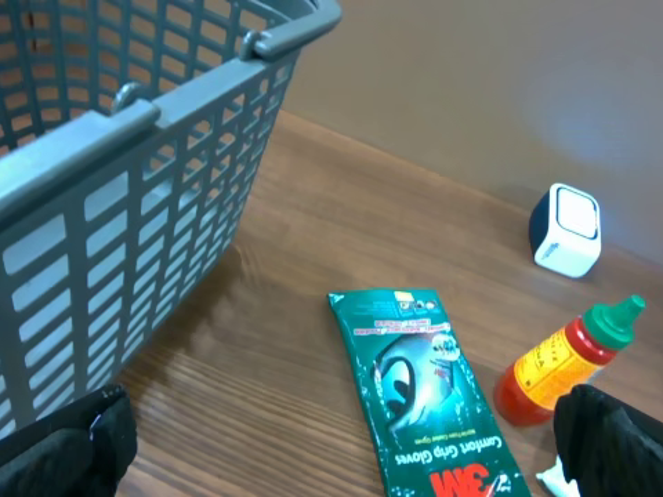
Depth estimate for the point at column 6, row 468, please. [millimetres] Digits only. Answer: 65
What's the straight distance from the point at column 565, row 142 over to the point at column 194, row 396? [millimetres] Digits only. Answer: 654
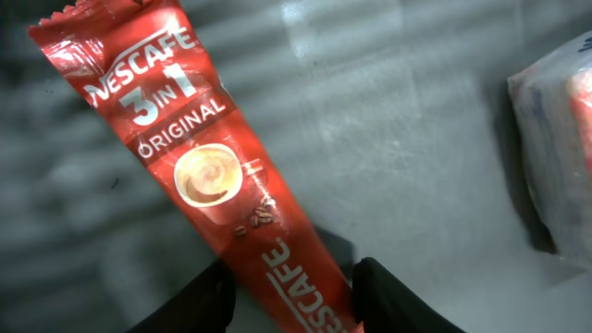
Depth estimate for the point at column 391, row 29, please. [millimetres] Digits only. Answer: 85
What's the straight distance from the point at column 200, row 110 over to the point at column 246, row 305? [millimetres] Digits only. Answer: 61
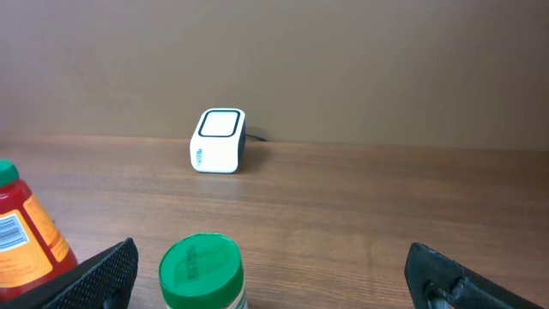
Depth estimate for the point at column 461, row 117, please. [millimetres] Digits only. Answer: 560
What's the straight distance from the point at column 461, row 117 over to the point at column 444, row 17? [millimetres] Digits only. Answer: 199
